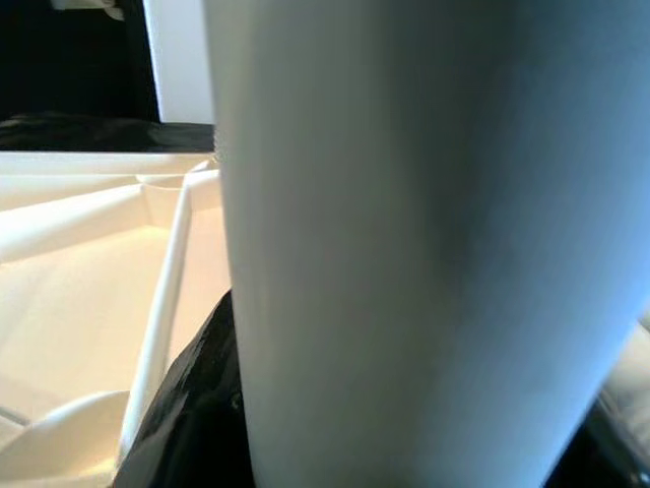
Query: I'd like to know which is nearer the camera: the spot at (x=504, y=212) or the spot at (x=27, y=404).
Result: The spot at (x=504, y=212).
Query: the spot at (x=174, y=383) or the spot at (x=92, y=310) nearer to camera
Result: The spot at (x=174, y=383).
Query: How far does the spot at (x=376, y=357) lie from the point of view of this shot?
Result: 5.4 cm.
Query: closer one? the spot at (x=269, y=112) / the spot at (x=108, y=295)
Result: The spot at (x=269, y=112).
